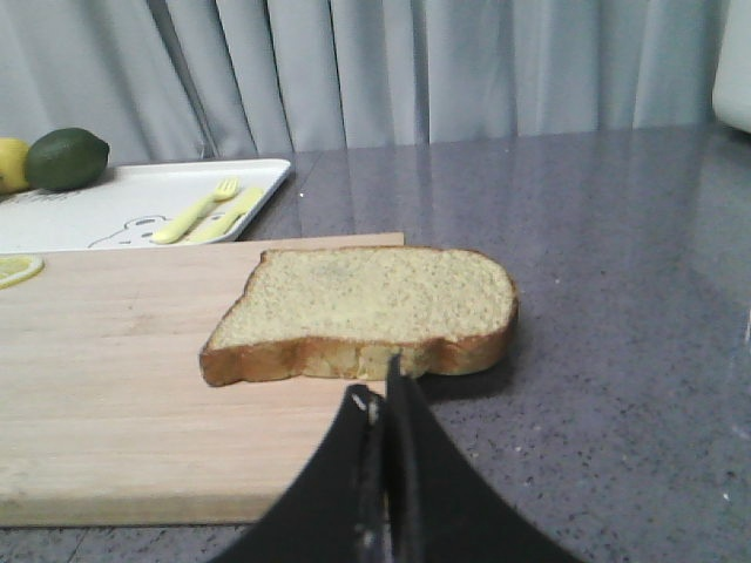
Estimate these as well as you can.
Is the yellow lemon at (25, 270) within a radius of 0.2 meters around the gripper fingertips?
A. No
B. Yes
A.

Is the bread within a radius of 0.4 meters around the gripper fingertips?
A. Yes
B. No
A.

